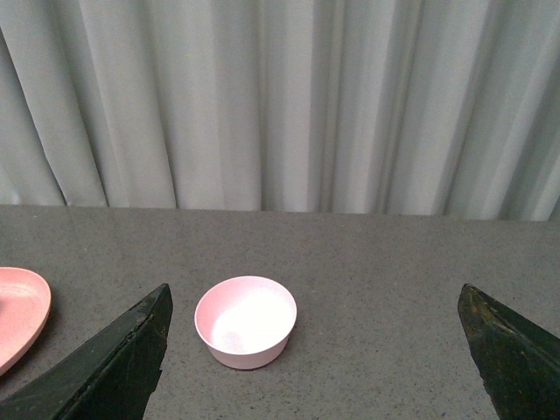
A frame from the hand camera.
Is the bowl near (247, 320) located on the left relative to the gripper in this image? yes
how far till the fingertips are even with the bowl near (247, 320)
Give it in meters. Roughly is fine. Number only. 0.25
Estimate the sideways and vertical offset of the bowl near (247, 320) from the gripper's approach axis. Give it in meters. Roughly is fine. left: 0.05, then down: 0.28
